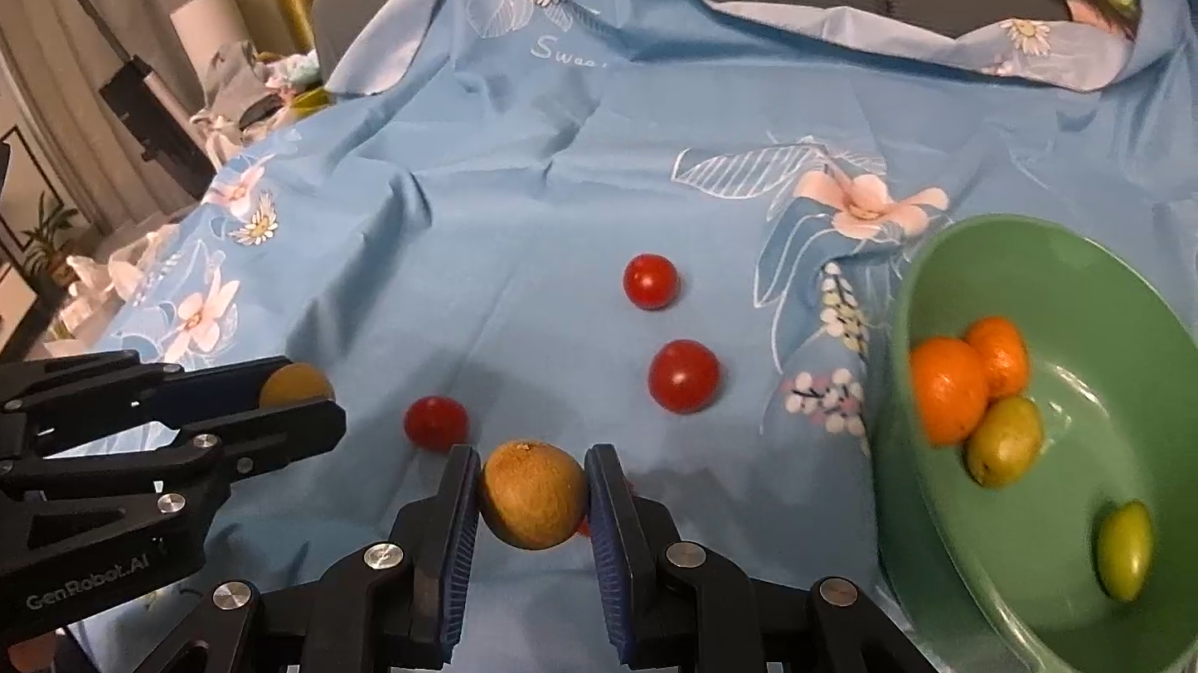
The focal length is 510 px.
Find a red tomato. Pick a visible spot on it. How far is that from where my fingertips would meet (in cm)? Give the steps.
Where the fingertips would meet: pixel (536, 469), depth ≈ 12.9 cm
Red tomato: pixel (684, 371), depth ≈ 20.3 cm
Ahead = object depth - fingertip depth = 20.3 - 12.9 = 7.4 cm
Right of the fingertips ≈ 6.1 cm
Down from the fingertips ≈ -1.9 cm
Total distance = √(ahead² + right² + down²) = √(7.4² + 6.1² + (-1.9)²) = 9.8 cm
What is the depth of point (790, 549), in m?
0.146
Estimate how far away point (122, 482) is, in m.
0.086
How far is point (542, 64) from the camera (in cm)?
51.7
